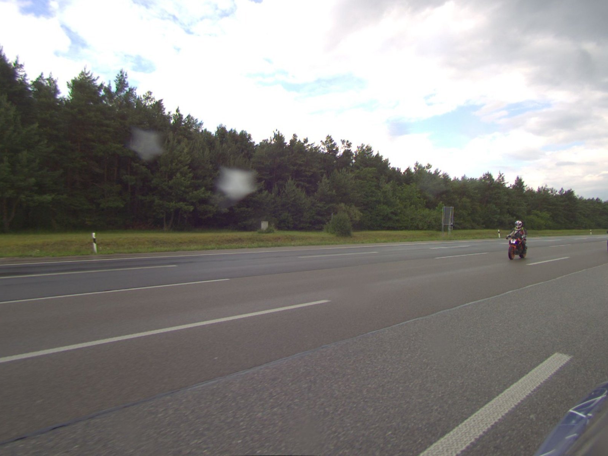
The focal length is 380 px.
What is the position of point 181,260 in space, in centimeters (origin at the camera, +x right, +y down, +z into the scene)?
(-485, 124, 1461)

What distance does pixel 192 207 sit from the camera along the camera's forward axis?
38.3 meters

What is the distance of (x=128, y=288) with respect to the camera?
8.36 metres

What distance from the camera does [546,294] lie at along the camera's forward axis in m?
8.54

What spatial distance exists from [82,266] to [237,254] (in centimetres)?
717

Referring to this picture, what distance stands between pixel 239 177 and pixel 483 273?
1185 inches

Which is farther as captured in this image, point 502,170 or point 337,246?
point 502,170

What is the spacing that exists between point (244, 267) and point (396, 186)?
51489 millimetres

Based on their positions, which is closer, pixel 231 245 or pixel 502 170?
pixel 231 245

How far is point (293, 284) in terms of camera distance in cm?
934

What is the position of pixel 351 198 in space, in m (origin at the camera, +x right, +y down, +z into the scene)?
(6.22, -3.77, 50.21)

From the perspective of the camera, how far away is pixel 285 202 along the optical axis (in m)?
45.1

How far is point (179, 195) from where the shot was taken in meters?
31.9

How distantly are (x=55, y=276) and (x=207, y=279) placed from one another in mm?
4162

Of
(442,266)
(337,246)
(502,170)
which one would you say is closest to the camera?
(442,266)

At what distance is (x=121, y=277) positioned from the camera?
995 cm

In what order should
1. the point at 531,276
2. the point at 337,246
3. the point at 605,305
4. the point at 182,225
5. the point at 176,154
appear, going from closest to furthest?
the point at 605,305
the point at 531,276
the point at 337,246
the point at 176,154
the point at 182,225

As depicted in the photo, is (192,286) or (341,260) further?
(341,260)

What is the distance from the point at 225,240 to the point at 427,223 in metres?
35.6

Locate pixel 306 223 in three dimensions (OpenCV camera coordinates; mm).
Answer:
(215, -486, 44488)

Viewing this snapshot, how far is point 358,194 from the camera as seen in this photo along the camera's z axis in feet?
167

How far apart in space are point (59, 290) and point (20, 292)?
0.74 metres

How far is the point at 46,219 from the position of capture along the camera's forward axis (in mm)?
29320
